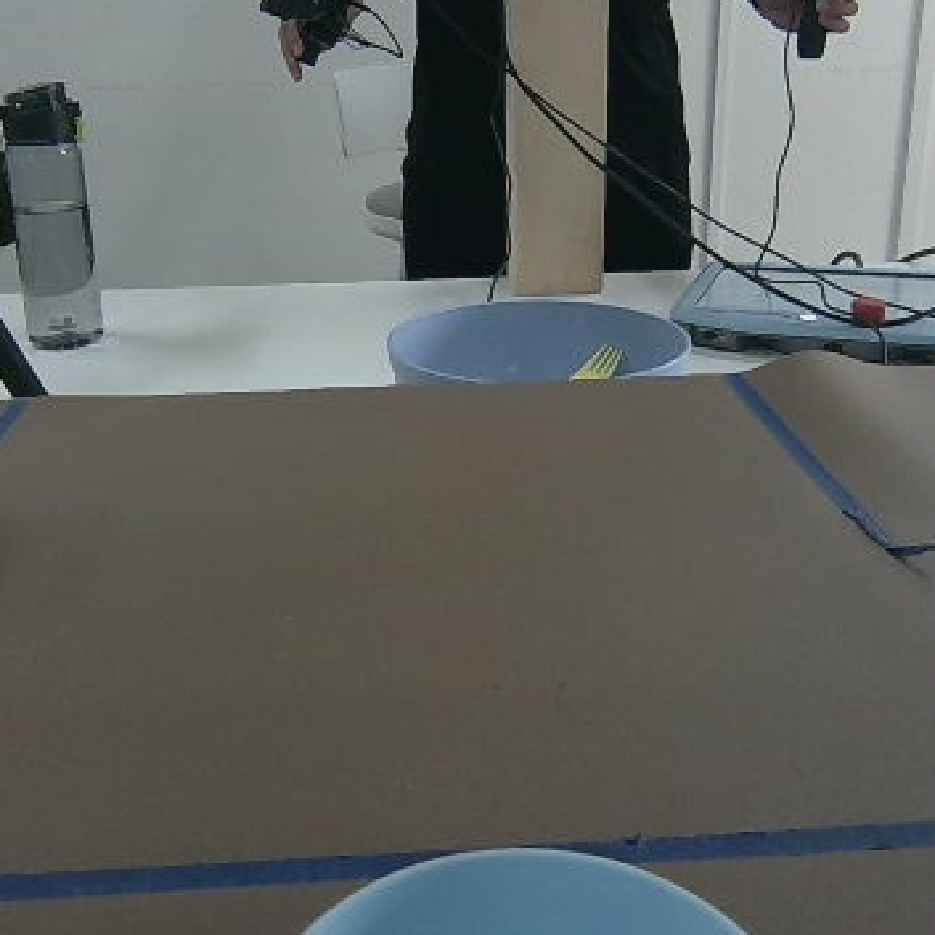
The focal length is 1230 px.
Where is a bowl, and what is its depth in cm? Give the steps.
Position in the image: (493, 343)
Edges: (388, 341), (689, 341)
Apparent size = 689 - 388 = 301 px
Physical size ≈ 19.8 cm
Depth = focal length × physical size / apparent size = 1230 × 19.8 / 301 = 80.9 cm
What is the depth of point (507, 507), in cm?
53.8
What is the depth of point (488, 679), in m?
0.408
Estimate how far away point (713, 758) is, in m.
0.366
